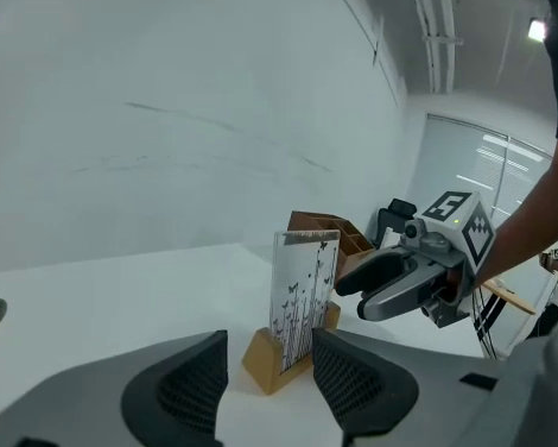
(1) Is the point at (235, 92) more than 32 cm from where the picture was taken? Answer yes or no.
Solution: Yes
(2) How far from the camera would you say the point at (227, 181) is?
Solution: 60.1 cm
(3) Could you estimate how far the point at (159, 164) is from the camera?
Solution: 43.1 cm
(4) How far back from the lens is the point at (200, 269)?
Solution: 30.3 cm
